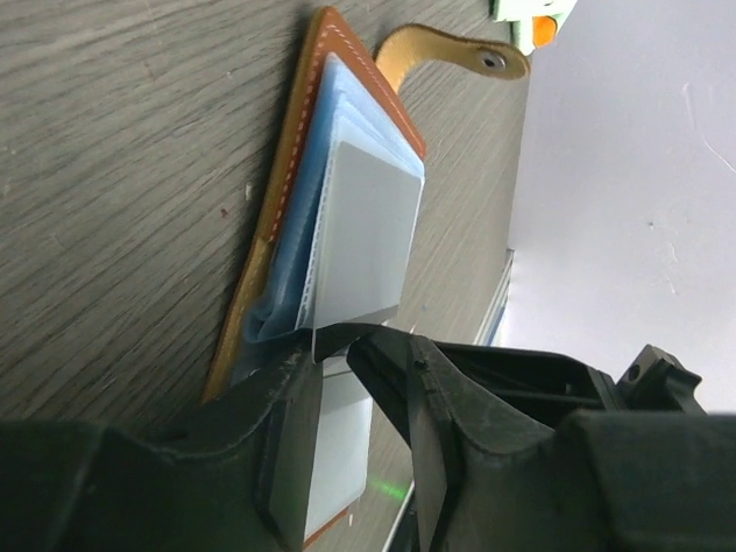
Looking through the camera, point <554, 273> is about 57.6 centimetres away.
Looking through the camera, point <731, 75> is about 38.9 centimetres away.
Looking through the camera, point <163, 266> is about 9.8 centimetres away.
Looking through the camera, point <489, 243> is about 43.4 centimetres away.
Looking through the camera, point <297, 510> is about 11.0 centimetres away.
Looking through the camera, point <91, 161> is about 7.8 centimetres away.
